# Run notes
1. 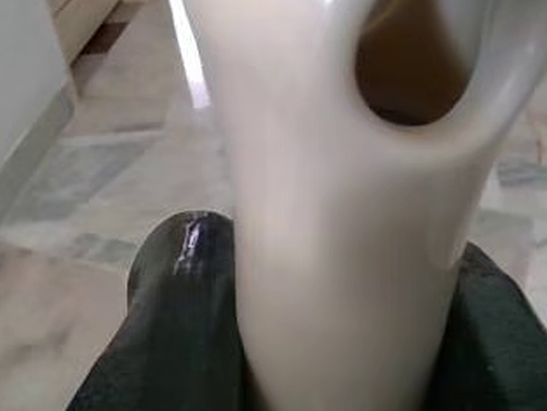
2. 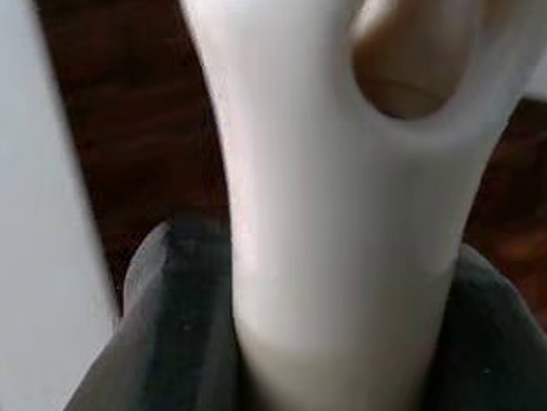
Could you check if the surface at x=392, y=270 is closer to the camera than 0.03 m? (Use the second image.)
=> No.
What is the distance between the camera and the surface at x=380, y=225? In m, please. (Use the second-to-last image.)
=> Close to 0.057 m.
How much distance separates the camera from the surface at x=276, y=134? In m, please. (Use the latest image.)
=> Around 0.056 m.
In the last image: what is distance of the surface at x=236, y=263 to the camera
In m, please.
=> 0.066 m from the camera.
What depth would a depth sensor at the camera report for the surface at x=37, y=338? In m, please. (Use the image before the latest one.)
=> 1.074 m or so.
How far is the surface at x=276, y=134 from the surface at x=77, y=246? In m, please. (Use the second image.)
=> About 0.689 m.
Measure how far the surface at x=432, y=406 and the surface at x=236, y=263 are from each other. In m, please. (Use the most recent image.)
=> Somewhere around 0.025 m.
